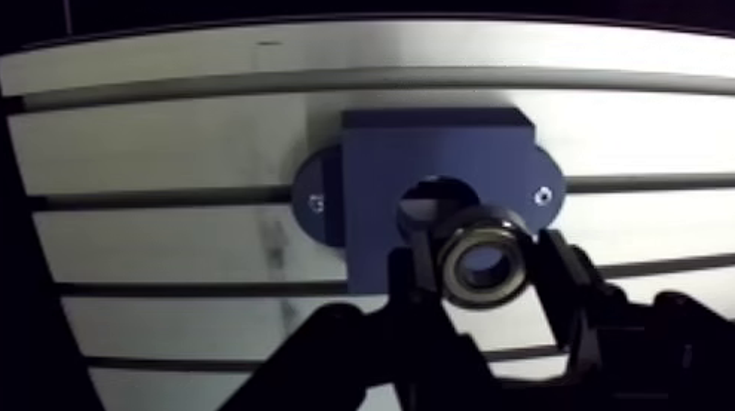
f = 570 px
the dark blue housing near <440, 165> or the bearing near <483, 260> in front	the bearing
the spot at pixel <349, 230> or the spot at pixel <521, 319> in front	the spot at pixel <349, 230>
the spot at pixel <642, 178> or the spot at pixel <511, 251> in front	the spot at pixel <511, 251>
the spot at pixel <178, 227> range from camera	10.0 inches
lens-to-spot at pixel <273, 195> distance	10.0 inches
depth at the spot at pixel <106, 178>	9.5 inches
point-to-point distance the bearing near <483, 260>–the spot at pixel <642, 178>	5.0 inches
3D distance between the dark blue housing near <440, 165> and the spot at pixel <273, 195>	3.1 inches
